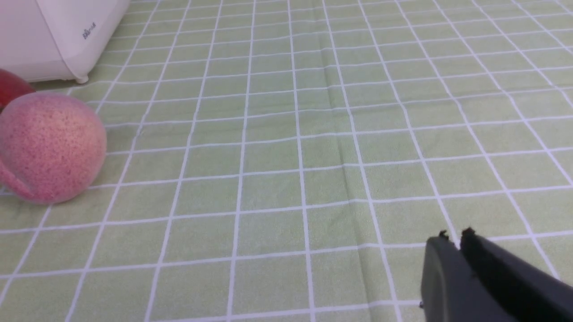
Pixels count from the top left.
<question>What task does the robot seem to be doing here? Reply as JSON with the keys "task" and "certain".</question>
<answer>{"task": "possibly reaching for the round pink object", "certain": false}</answer>
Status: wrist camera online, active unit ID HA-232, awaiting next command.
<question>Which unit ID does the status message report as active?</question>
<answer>The active unit ID is HA-232.</answer>
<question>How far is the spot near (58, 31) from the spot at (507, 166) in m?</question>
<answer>about 0.405 meters</answer>
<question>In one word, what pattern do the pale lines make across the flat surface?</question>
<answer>Grid</answer>
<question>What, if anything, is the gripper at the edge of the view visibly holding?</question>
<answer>Nothing visible</answer>
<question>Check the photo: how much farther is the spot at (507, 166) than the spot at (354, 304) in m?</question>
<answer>about 0.071 meters</answer>
